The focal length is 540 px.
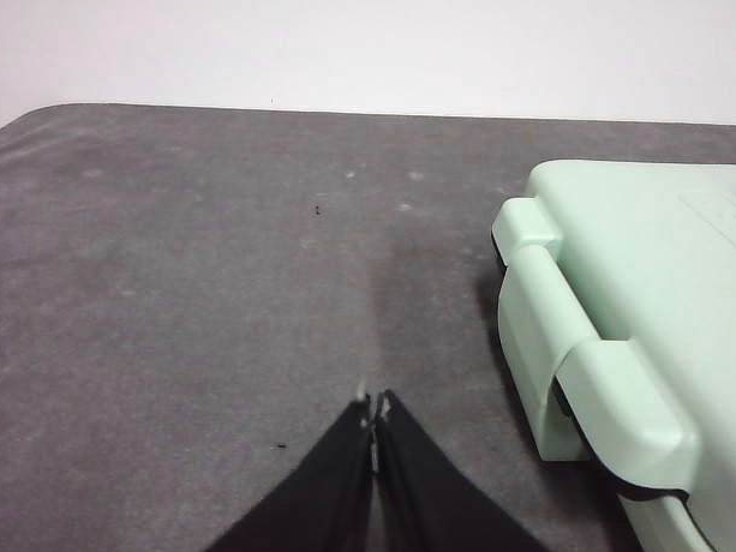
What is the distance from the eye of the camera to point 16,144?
55.3cm

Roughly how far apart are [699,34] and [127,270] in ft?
2.28

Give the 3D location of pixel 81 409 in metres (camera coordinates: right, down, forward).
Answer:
(-0.139, 0.065, 0.267)

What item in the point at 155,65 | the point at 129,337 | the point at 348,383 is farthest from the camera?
the point at 155,65

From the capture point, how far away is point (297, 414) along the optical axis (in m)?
0.27

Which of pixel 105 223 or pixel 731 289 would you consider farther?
pixel 105 223

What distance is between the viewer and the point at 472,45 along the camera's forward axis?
2.143ft

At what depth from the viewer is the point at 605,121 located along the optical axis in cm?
70.7

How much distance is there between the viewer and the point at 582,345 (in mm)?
205

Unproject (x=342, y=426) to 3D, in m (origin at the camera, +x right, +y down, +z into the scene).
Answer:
(-0.005, 0.028, 0.102)

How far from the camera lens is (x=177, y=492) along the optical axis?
23.2 centimetres

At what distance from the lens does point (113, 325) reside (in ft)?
1.05

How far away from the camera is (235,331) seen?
0.32m

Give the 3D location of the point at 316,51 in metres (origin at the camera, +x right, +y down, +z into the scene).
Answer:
(-0.061, -0.266, 0.649)

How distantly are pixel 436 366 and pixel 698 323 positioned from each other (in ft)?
0.45

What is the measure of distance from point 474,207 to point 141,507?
1.143 ft

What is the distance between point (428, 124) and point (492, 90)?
0.10 meters

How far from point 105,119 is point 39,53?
112 millimetres

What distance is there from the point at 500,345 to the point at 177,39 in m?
0.53

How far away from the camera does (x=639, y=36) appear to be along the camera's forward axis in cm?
65.7

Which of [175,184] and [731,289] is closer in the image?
[731,289]

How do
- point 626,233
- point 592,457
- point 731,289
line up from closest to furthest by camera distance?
1. point 592,457
2. point 731,289
3. point 626,233

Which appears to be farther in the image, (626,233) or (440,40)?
(440,40)
